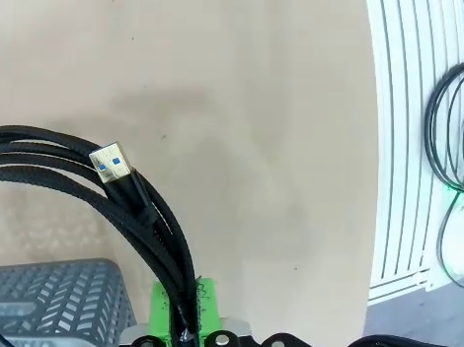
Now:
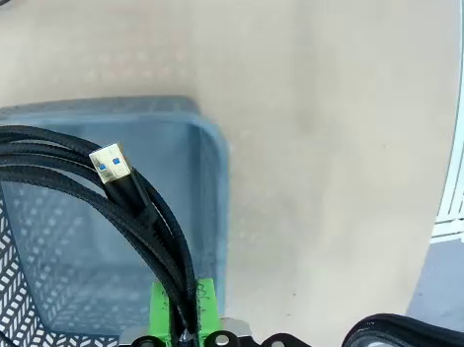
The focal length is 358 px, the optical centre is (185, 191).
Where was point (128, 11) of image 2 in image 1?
[42, 194]
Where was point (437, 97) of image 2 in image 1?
[351, 211]
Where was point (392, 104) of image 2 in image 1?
[299, 231]
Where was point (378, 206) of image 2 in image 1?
[299, 311]
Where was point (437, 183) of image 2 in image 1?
[362, 282]
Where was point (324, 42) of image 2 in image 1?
[218, 194]
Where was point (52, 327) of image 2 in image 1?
out of view
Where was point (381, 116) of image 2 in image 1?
[288, 243]
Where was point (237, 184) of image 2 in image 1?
hidden
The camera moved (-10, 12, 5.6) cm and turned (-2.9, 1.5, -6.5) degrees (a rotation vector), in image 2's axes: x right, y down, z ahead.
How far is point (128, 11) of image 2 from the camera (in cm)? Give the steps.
Match in image 1: (42, 194)
Lens distortion: too large to triangulate
Depth ≈ 27.0 cm
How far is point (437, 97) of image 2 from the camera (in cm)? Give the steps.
Match in image 1: (351, 211)
Lens distortion: too large to triangulate
Depth ≈ 29.7 cm
